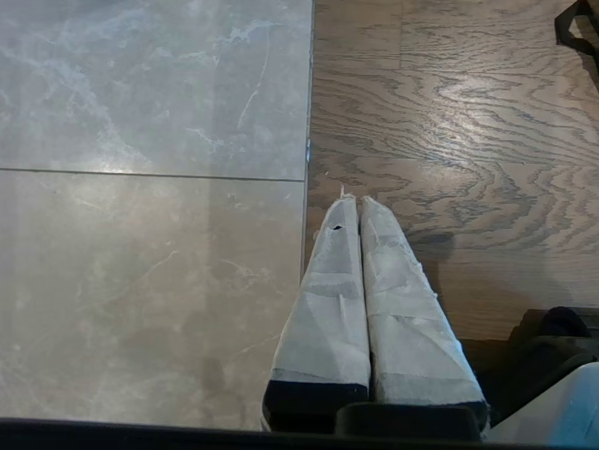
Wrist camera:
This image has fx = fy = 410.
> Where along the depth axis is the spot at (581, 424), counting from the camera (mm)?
Roughly 323 mm.
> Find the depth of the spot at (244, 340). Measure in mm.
Roughly 593 mm.
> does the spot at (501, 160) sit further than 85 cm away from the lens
No.
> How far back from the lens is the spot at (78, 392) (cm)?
Roughly 62.3 cm.
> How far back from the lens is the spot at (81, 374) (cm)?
Roughly 62.1 cm.
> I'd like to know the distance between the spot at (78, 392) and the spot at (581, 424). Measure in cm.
Roughly 65.6 cm.
